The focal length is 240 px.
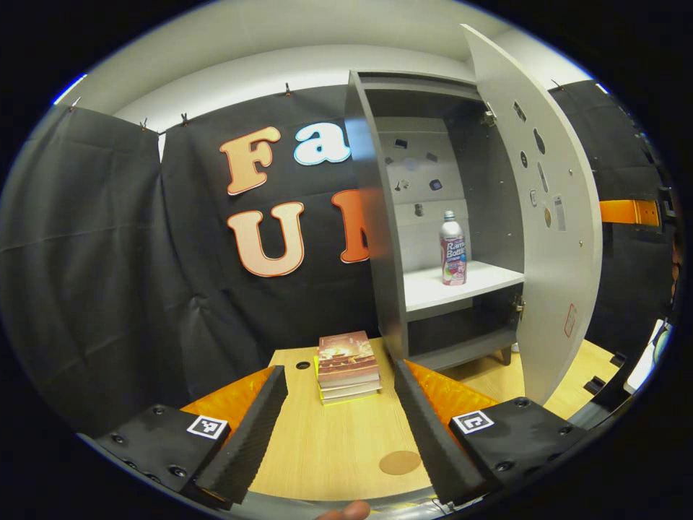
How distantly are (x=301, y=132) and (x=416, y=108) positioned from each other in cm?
52.2

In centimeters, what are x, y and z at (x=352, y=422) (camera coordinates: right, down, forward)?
(2.0, 48.9, 47.8)

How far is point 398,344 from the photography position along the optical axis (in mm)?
496

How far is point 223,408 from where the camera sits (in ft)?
0.263

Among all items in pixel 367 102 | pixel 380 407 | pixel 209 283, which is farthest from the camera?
pixel 209 283

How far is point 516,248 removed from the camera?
51.0cm

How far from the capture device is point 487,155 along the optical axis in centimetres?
52.3

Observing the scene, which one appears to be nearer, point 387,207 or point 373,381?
point 387,207

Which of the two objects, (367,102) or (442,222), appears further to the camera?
(442,222)

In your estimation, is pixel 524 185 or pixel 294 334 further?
pixel 294 334

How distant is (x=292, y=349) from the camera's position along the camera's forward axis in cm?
96.5

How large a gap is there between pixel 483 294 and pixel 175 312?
3.824 ft

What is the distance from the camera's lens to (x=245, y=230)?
893mm

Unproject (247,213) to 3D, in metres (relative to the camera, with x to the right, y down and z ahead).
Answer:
(-0.406, -0.219, 0.881)

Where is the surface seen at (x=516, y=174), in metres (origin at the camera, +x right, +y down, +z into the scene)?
(0.418, -0.240, 0.419)

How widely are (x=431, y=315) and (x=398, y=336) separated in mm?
328

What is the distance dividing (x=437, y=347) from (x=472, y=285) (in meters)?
0.224

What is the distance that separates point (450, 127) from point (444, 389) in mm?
891

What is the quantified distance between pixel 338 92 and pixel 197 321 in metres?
1.369

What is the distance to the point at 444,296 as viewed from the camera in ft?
1.580

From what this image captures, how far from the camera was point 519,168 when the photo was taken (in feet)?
1.311

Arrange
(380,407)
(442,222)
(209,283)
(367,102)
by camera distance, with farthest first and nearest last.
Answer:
(209,283) → (442,222) → (380,407) → (367,102)

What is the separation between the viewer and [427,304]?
47.4cm
